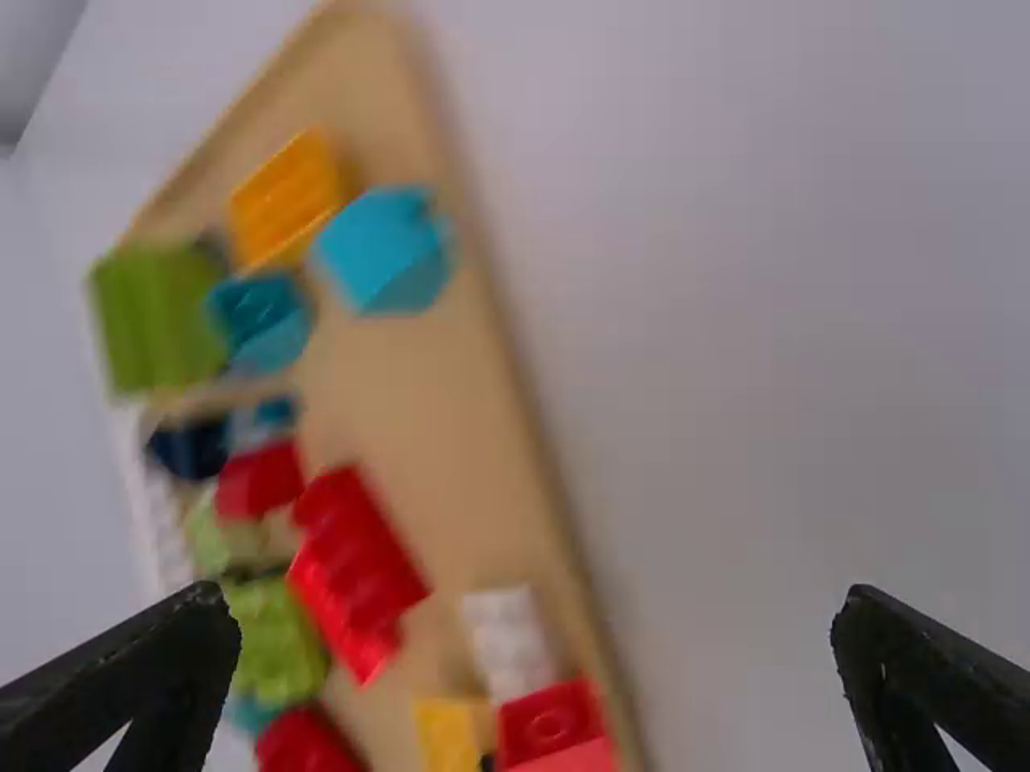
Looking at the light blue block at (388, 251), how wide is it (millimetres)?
43

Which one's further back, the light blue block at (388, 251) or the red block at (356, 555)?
red block

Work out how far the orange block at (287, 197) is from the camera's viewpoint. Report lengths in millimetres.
225

